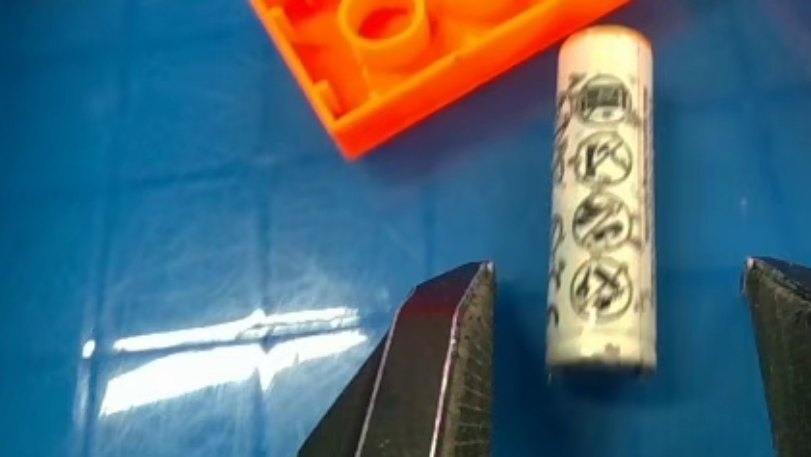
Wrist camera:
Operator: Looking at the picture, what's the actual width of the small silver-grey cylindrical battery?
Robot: 0.014 m
